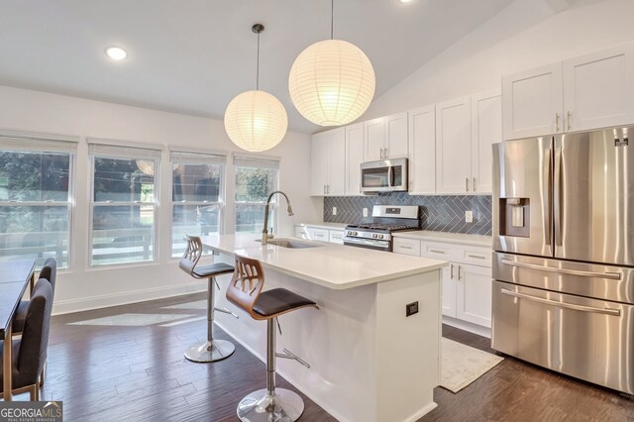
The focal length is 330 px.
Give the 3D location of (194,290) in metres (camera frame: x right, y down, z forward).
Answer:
(-1.68, 1.10, 4.53)

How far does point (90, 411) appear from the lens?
1.99 m

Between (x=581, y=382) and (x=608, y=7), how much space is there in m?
3.14

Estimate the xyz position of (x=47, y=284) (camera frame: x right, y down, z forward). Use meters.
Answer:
(-1.39, 0.38, 1.70)

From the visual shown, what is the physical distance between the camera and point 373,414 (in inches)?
68.4

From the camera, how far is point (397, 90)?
4531 millimetres

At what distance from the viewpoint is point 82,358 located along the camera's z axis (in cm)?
265

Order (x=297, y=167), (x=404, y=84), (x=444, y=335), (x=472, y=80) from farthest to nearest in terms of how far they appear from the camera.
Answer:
(x=297, y=167), (x=404, y=84), (x=472, y=80), (x=444, y=335)

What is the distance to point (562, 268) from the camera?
2406mm

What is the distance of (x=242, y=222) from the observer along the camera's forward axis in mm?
5027

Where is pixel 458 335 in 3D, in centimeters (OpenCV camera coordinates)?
(136, 120, 318)

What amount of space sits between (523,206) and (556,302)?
751 millimetres

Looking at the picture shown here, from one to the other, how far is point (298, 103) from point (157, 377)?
2164 mm

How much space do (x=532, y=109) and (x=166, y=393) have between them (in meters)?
3.46

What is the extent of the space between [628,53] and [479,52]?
1.62 meters

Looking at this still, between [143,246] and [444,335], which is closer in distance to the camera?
[444,335]

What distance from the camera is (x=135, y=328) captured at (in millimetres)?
3277

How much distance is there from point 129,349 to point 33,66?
2839 millimetres

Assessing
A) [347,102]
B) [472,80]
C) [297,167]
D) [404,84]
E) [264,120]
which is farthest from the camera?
[297,167]

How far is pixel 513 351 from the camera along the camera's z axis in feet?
8.79

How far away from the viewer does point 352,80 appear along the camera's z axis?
6.11 ft

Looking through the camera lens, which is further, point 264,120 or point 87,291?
point 87,291

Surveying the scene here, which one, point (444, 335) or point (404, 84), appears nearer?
point (444, 335)
